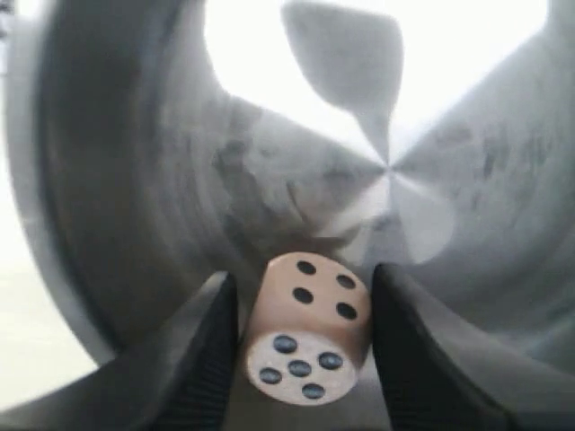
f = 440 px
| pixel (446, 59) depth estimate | 12 centimetres |
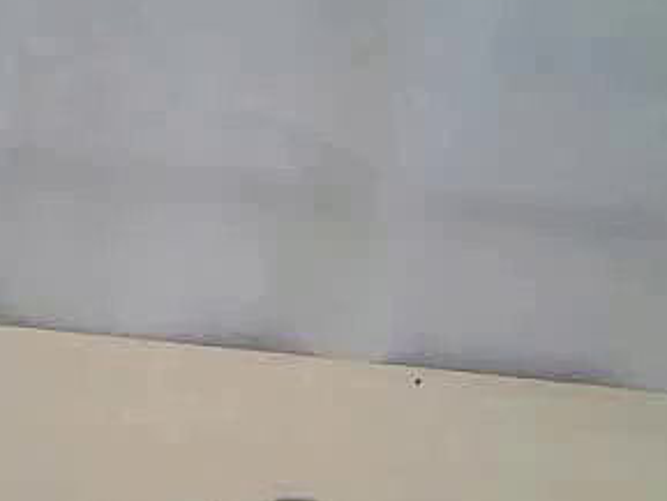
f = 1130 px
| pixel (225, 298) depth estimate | 72 centimetres |
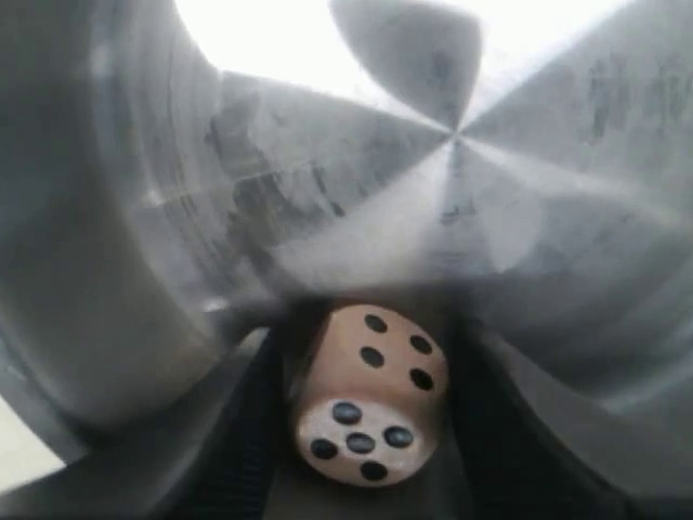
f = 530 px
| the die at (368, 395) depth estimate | 10 centimetres |
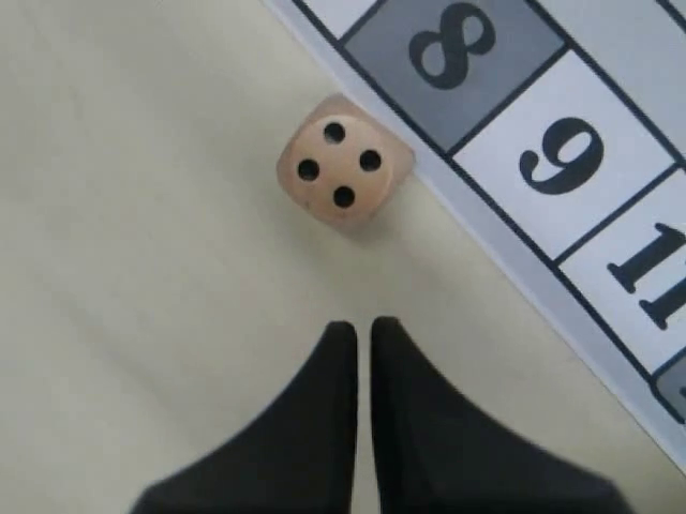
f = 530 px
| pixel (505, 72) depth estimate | 15 centimetres |
